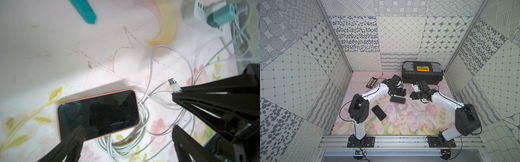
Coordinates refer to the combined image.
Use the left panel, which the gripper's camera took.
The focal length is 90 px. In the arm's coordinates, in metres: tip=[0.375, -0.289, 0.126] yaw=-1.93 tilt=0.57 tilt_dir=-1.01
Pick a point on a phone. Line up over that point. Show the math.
Phone: pixel (98, 112)
Spot straight below the gripper: (111, 105)
Error right in the image ~ -0.026 m
Error up in the image ~ -0.012 m
Image right, in the arm's axes = (cos(yaw), sin(yaw)) = (cos(-1.93), sin(-1.93)) = (-0.352, -0.936)
Image up, in the arm's axes = (-sin(yaw), cos(yaw)) = (0.936, -0.352)
Move = error right * image right + error up * image up = -0.026 * (-0.352, -0.936) + (-0.012) * (0.936, -0.352) = (-0.002, 0.029) m
Target = tip + move = (0.375, -0.289) + (-0.002, 0.029) = (0.373, -0.260) m
Length of the move = sqrt((-0.002)**2 + 0.029**2) = 0.029 m
Lined up to begin with (within 0.02 m)? 0.029 >= 0.02, so no
